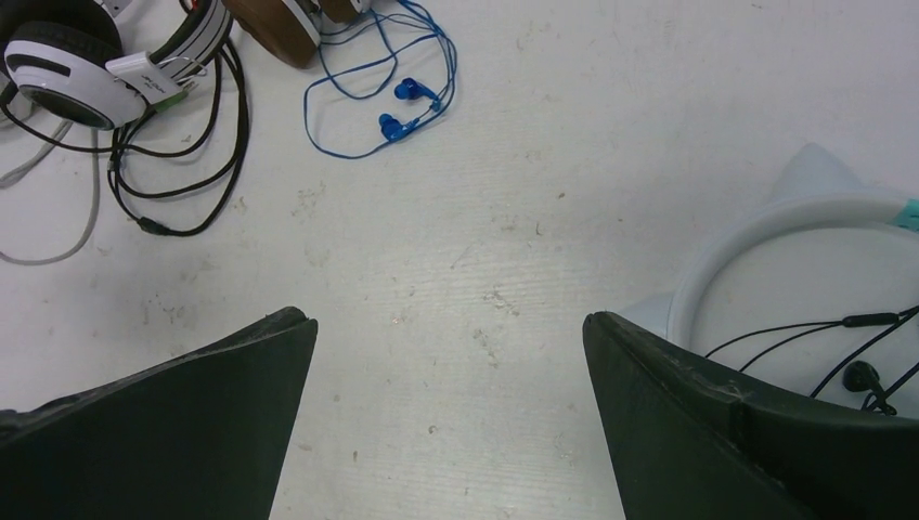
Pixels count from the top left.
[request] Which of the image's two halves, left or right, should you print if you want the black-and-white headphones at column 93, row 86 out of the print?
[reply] Right
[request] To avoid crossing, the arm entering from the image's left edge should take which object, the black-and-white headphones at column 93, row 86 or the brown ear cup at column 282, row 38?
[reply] The black-and-white headphones
